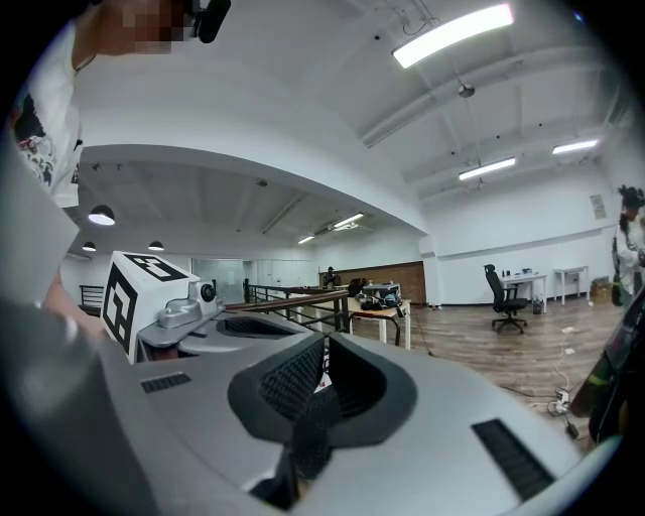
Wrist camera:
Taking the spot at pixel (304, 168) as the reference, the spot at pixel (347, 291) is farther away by 22 cm.
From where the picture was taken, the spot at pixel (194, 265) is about 526 cm away.
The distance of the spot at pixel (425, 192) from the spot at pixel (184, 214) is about 785 cm.
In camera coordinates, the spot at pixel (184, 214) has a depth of 417 cm.
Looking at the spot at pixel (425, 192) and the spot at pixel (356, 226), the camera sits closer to the spot at pixel (425, 192).
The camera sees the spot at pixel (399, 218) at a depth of 261 cm.
